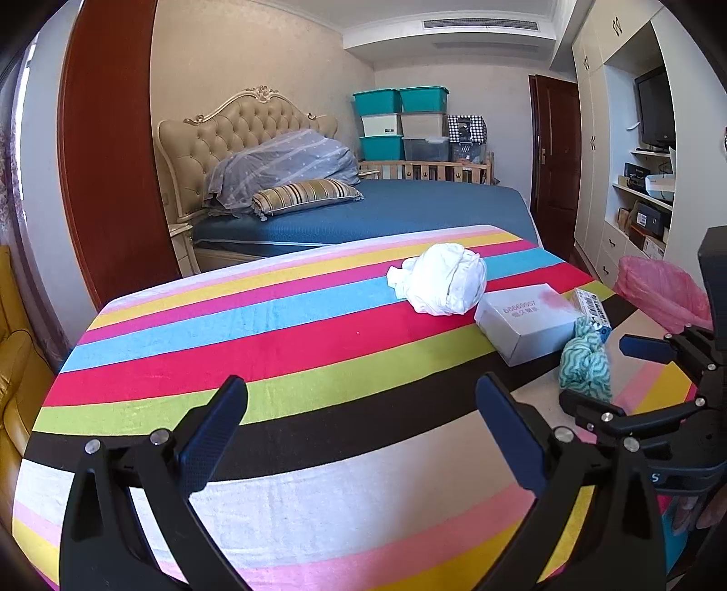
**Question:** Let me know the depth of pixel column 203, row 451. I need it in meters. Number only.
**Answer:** 0.068

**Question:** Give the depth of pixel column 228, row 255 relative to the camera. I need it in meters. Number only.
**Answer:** 1.470

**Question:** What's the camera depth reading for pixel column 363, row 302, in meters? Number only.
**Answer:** 0.304

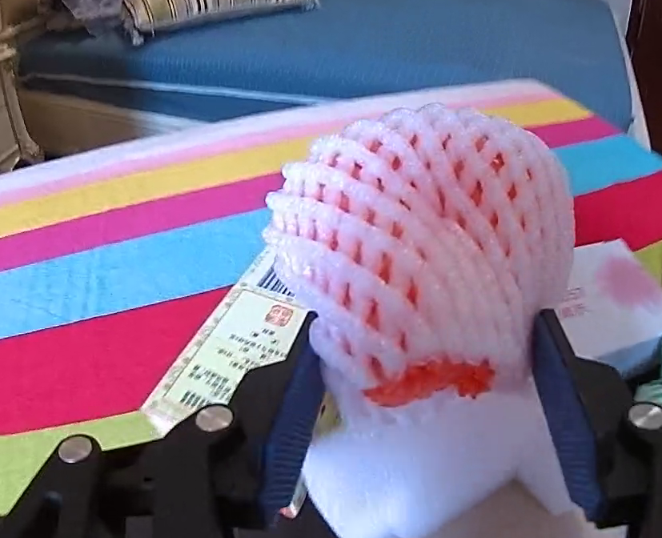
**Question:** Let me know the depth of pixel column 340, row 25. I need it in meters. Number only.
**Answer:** 1.146

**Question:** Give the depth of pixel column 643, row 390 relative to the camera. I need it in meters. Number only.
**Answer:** 0.160

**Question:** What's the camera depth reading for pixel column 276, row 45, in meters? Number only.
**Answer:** 1.028

